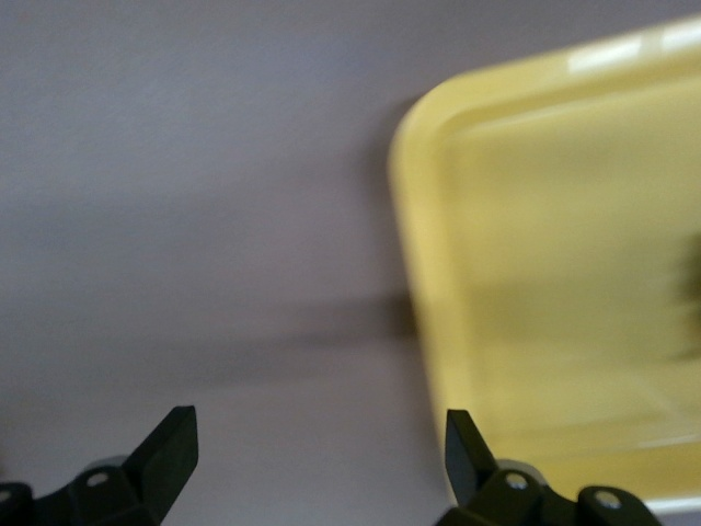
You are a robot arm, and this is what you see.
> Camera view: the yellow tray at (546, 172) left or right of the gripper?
right
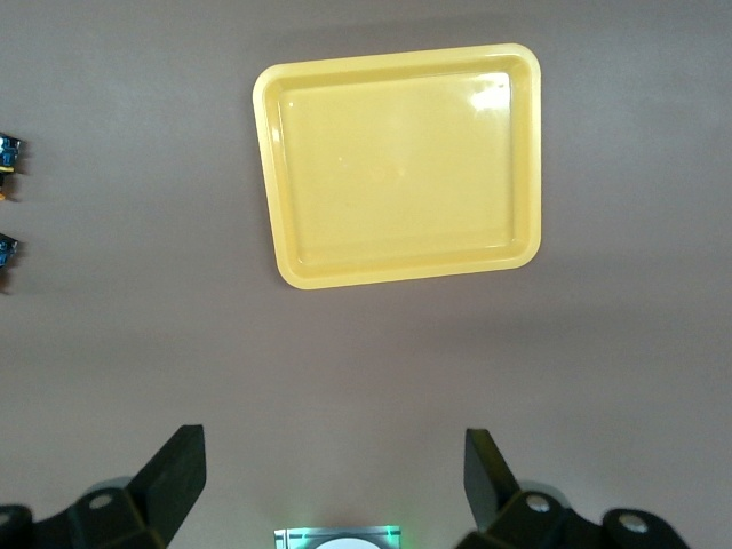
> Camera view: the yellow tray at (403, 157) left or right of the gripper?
right
